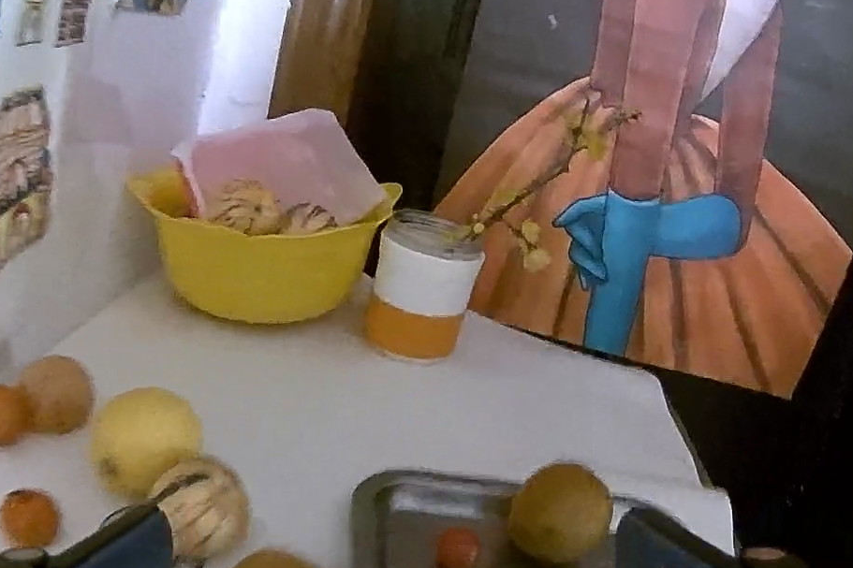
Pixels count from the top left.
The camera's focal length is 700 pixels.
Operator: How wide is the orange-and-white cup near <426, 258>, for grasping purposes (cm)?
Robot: 7.7cm
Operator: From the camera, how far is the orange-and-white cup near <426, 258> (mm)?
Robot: 522mm
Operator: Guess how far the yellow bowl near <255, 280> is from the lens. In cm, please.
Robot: 50.5cm
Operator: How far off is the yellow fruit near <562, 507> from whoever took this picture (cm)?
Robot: 34.2cm
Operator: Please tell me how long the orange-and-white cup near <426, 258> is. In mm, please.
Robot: 116mm
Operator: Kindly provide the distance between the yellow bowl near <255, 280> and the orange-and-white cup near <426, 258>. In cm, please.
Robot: 12.9cm
